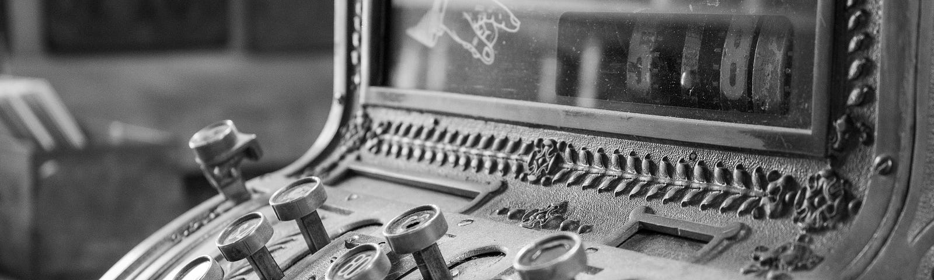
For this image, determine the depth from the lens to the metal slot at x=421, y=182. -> 62.5 centimeters
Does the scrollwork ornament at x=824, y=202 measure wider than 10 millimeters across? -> yes
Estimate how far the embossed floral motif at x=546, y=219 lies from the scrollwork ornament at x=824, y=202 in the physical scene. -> 11.9 centimeters
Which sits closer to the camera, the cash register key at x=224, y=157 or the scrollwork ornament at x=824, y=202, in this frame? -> the scrollwork ornament
